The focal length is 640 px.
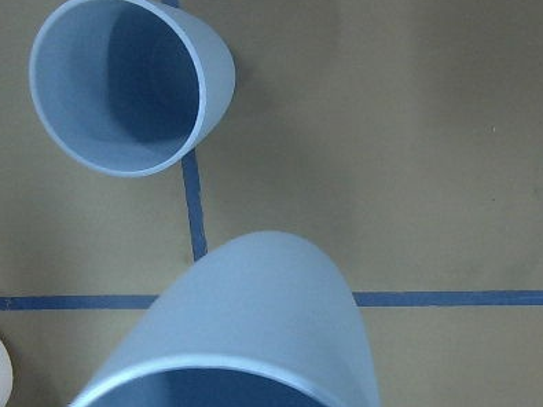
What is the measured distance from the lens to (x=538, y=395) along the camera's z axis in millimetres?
396

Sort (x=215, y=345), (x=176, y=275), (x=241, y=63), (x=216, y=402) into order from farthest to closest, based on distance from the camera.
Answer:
(x=176, y=275) → (x=241, y=63) → (x=216, y=402) → (x=215, y=345)

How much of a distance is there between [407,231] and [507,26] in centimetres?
12.9

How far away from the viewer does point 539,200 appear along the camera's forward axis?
0.36 m

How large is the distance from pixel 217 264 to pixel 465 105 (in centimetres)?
22.5

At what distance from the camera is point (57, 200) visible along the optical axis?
1.408 feet

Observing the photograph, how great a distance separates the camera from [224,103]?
1.123 feet

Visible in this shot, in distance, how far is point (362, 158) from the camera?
0.38m

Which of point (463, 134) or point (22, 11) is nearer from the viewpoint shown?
point (463, 134)

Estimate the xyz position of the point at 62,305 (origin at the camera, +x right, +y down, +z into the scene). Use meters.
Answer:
(-0.143, 0.071, 0.450)

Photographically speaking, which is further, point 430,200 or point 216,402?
point 430,200

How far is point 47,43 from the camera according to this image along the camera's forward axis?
0.963 ft

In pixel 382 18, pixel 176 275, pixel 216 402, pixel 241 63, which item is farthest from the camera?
pixel 176 275

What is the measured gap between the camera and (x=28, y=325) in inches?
18.06

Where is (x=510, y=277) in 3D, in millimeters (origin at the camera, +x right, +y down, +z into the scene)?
(147, 45, 379)

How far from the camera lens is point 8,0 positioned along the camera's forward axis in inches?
15.73

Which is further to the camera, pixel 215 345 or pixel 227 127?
pixel 227 127

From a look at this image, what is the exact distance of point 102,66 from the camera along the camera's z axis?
0.34 m

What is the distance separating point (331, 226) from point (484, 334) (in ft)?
0.39

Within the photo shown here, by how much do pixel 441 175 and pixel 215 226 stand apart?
0.14 meters

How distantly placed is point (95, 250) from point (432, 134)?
231 mm

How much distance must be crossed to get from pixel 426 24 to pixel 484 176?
0.305ft

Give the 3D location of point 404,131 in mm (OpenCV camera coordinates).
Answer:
(78, -42, 371)
